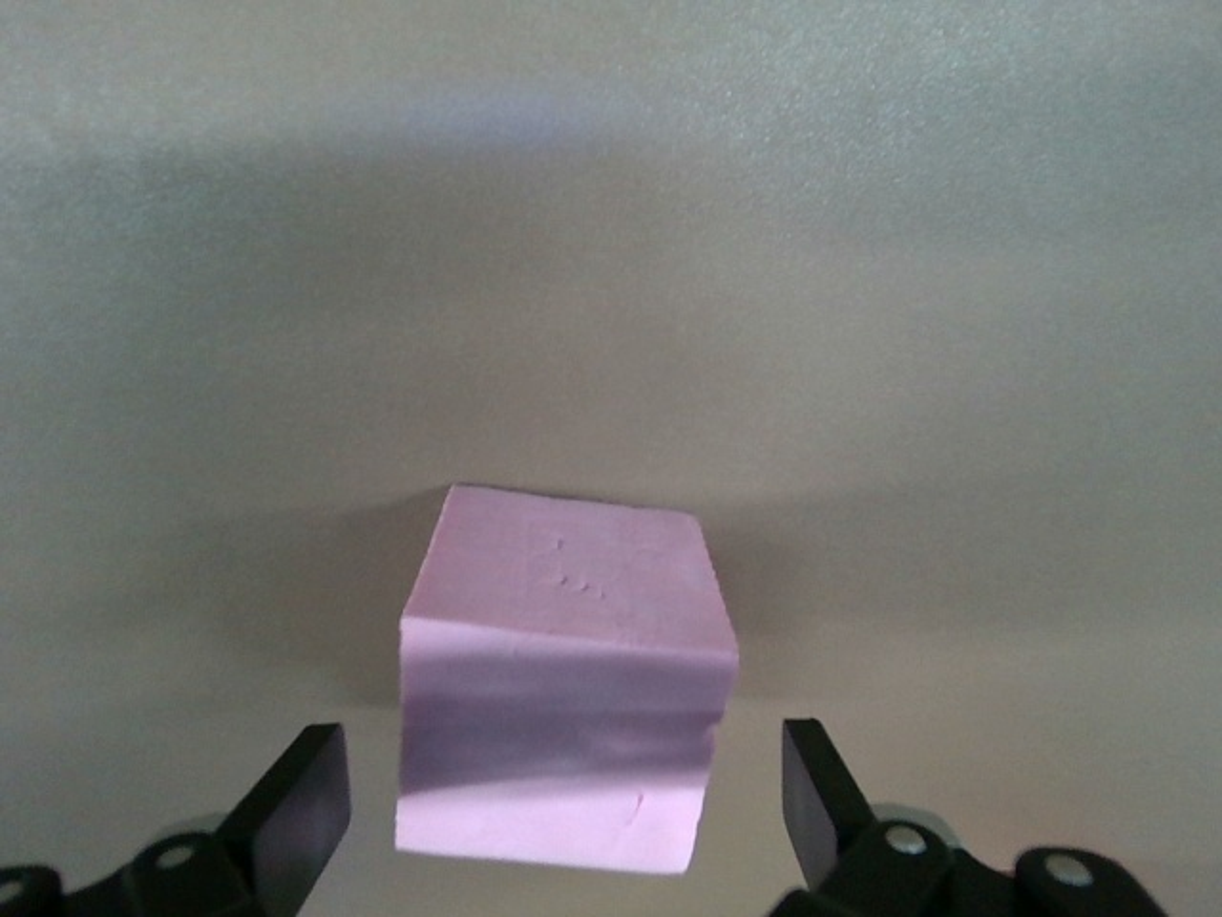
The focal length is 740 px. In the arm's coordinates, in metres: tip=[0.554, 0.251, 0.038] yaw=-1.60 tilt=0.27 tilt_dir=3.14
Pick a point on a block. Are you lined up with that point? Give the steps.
Block: at (569, 650)
Spot straight below the gripper: (567, 730)
Offset right in the picture: about 0.002 m
Offset up in the picture: about 0.035 m
Picture right, in the arm's axes = (cos(yaw), sin(yaw)) = (cos(-1.60), sin(-1.60)) = (-0.029, -1.000)
Picture up, in the arm's axes = (-sin(yaw), cos(yaw)) = (1.000, -0.029)
Move = offset right * picture right + offset up * picture up = 0.002 * (-0.029, -1.000) + 0.035 * (1.000, -0.029) = (0.035, -0.003) m
Target = tip + move = (0.554, 0.251) + (0.035, -0.003) = (0.589, 0.248) m
Length of the move = sqrt(0.035^2 + (-0.003)^2) = 0.035 m
Lined up (within 0.02 m)? 0.035 >= 0.02, so no
